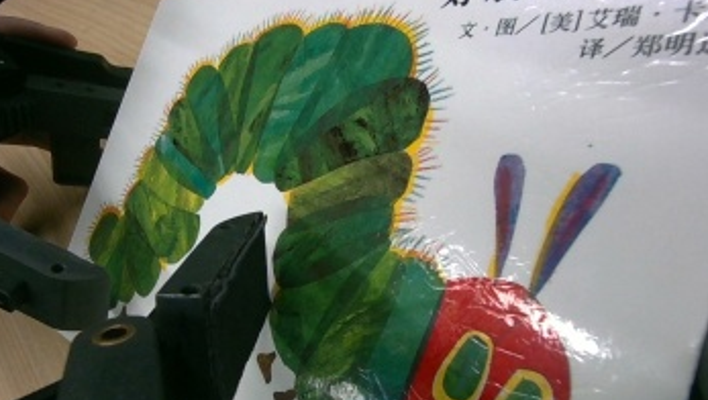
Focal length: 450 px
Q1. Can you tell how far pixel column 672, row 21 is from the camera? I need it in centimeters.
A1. 7.1 cm

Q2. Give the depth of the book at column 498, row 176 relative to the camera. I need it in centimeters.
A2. 8.0 cm

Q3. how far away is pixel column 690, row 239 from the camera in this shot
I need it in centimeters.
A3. 6.3 cm

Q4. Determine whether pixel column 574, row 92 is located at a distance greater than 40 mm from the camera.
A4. Yes

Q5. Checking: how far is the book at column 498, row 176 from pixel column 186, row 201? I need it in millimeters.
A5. 84 mm

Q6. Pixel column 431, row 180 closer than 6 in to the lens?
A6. Yes

